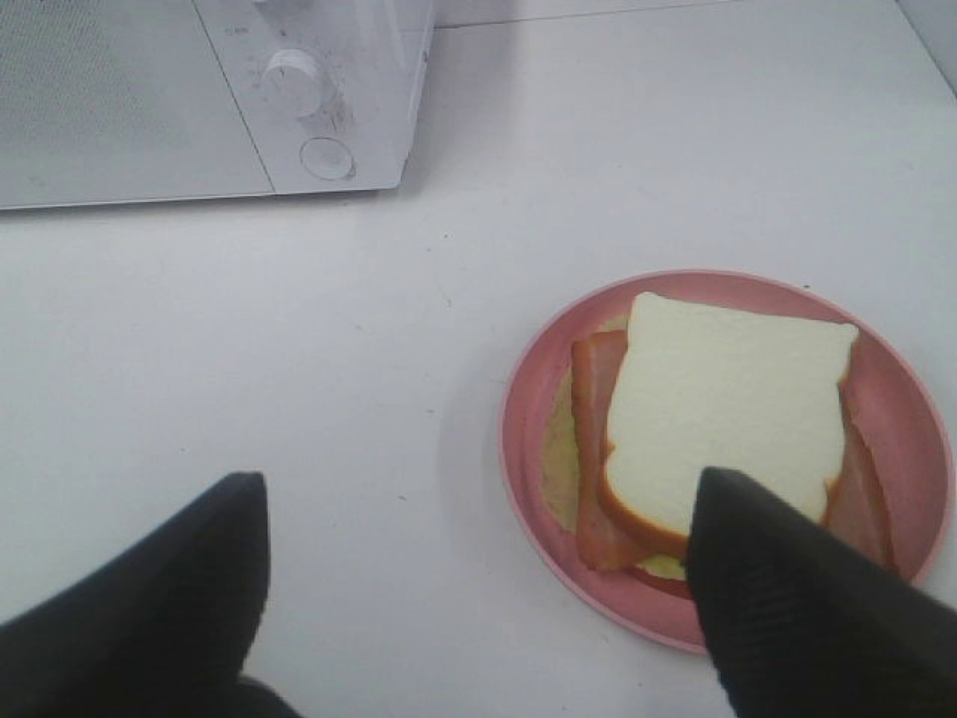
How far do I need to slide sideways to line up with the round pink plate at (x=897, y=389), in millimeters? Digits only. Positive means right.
211
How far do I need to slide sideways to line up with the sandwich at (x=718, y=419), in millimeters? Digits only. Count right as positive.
114
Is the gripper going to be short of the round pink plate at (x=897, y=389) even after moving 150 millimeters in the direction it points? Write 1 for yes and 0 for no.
1
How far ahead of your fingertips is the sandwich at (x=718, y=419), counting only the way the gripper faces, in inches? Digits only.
8.0
